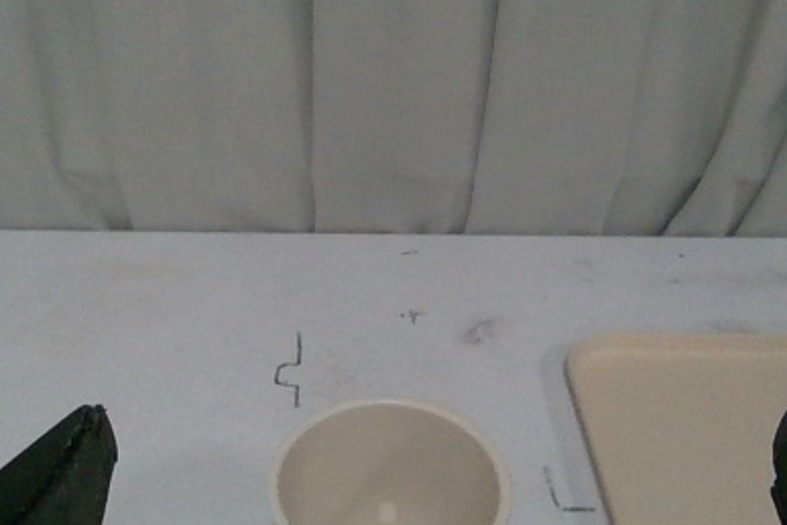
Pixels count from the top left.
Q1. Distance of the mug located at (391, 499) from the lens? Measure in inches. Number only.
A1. 15.0

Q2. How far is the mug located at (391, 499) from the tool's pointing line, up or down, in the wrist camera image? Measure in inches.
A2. 8.9 down

